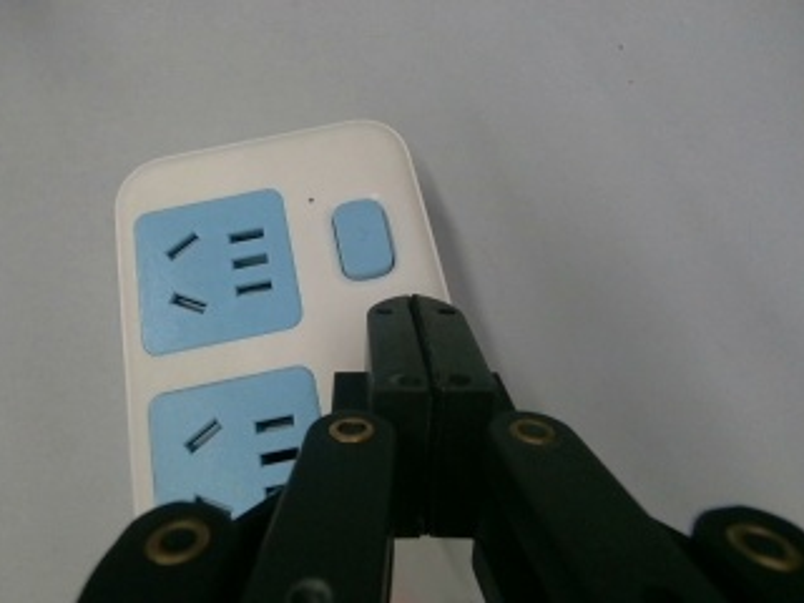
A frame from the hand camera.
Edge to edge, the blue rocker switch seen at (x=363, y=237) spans 0.011 meters.
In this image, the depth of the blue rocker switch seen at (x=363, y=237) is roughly 0.119 meters.
